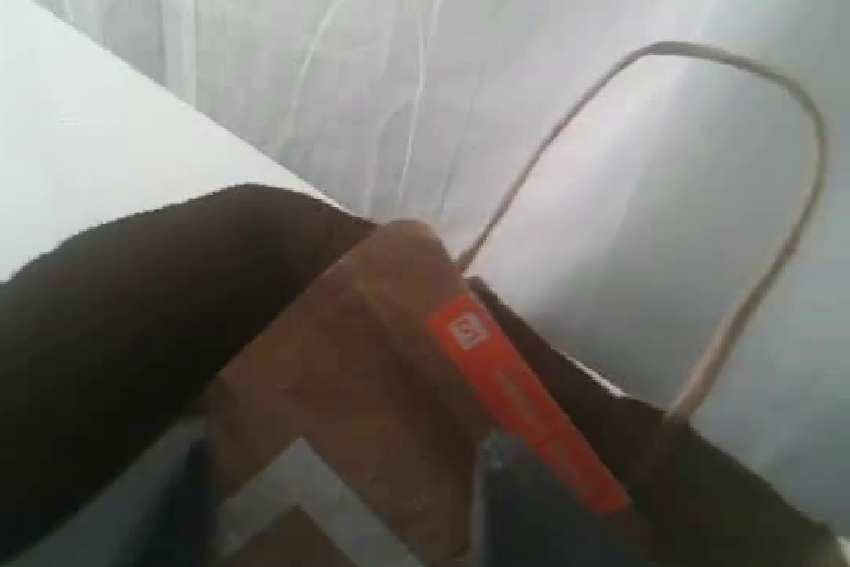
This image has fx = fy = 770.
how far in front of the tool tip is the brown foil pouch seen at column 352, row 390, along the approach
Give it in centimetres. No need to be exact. 7 centimetres
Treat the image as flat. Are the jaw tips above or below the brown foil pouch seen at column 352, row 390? Below
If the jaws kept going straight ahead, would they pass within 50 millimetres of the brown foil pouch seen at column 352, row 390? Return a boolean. True
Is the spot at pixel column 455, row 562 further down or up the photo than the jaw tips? Down
